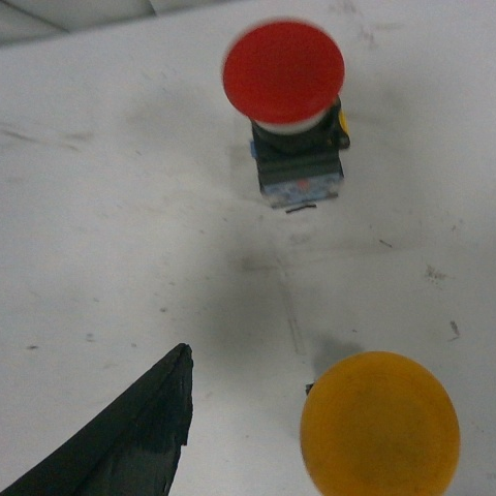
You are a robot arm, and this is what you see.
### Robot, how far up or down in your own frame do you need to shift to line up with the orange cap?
down 1.2 centimetres

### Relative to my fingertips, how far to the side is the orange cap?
right 0.9 centimetres

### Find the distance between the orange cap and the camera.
9.6 centimetres

